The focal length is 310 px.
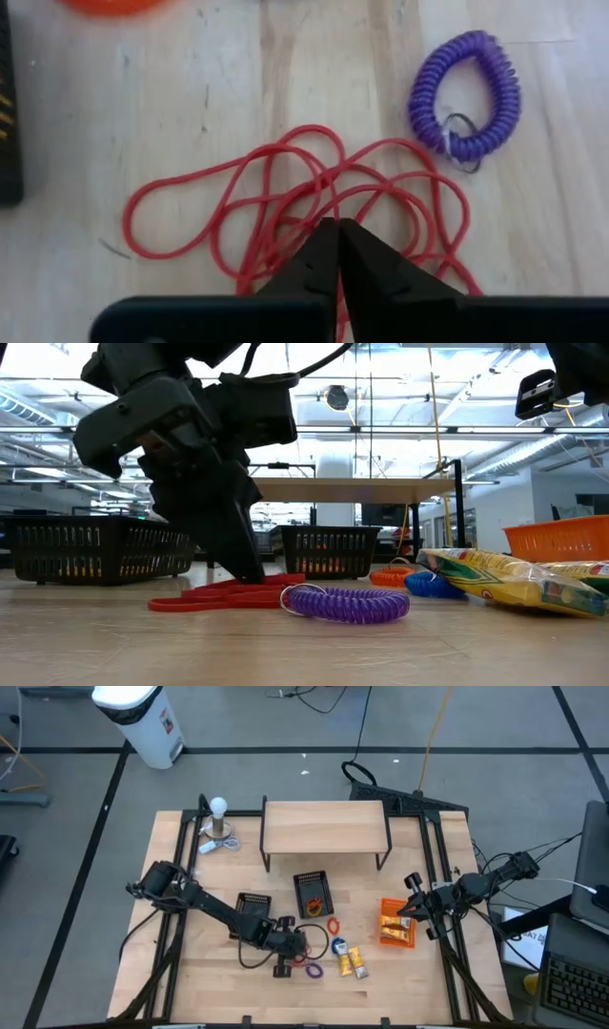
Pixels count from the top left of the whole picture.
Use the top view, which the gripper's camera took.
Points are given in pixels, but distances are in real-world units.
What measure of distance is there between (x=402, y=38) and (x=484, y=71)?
0.128 feet

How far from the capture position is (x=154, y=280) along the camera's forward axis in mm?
114

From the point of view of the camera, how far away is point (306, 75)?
0.444 ft

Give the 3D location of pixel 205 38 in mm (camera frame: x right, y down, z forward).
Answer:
(-45, -60, 136)

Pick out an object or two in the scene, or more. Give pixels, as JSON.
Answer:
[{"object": "purple coiled band", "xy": [466, 96]}, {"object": "tangled red rubber band", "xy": [287, 204]}]

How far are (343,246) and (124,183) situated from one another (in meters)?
0.09

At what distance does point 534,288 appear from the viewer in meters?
0.12

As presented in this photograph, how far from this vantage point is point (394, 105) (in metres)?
0.14

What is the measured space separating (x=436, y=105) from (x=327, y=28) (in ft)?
0.20

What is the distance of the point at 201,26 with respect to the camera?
0.451 ft

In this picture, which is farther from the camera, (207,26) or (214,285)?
(207,26)

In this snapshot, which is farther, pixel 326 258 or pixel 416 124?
pixel 416 124

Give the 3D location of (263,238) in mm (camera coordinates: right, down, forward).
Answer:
(-17, 25, 118)

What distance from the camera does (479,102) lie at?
0.448 feet

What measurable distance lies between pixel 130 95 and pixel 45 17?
54 mm

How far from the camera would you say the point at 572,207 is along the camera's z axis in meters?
0.13

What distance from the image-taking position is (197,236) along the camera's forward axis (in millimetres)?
117

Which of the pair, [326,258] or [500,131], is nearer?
[326,258]
